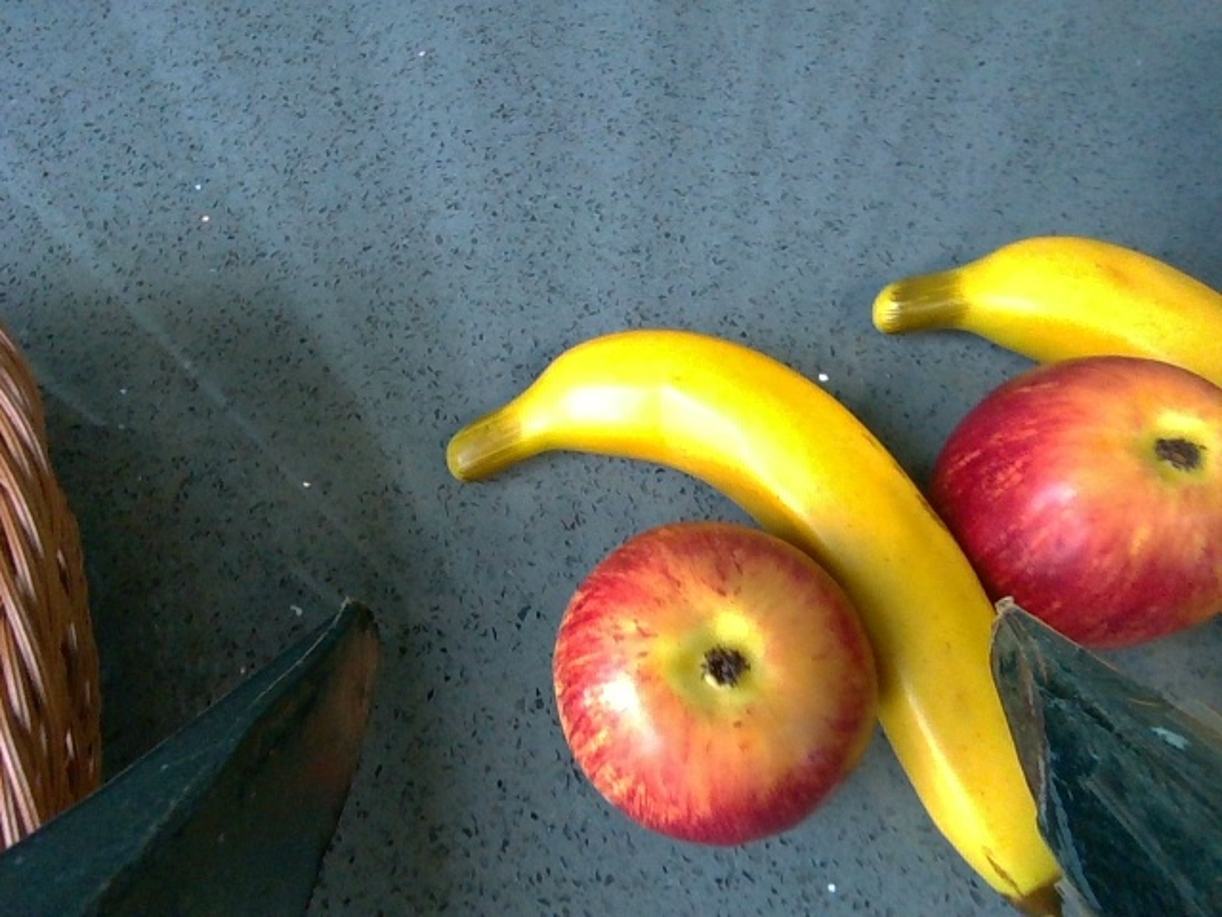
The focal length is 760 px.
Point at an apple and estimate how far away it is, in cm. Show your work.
Pixel: (715, 660)
Edge pixels: (597, 565), (826, 795)
Size in the image = sqrt((826 - 597)^2 + (795 - 565)^2) = 325 px
Physical size ≈ 6.6 cm
Distance = focal length * physical size / size in the image = 760 * 6.6 / 325 = 15.4 cm
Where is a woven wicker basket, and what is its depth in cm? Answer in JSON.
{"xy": [48, 650], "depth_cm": 14.6}
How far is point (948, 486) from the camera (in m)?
0.205
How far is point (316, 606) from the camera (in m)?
0.220
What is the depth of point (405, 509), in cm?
23.3
